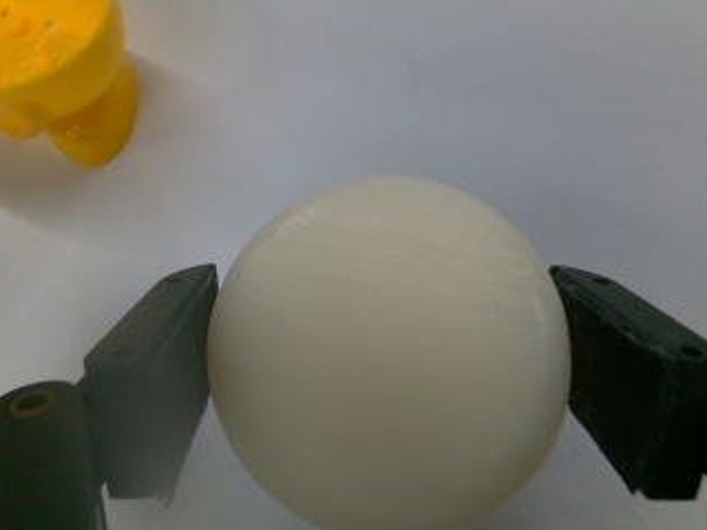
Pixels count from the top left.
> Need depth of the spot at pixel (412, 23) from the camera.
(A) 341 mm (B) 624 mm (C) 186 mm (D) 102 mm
C
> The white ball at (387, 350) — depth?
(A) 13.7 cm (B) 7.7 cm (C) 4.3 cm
B
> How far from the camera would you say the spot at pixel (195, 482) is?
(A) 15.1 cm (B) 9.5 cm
A
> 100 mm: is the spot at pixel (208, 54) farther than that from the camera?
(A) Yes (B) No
A
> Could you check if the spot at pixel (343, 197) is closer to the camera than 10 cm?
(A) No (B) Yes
B
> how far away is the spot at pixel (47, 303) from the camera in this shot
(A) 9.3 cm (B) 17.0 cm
B
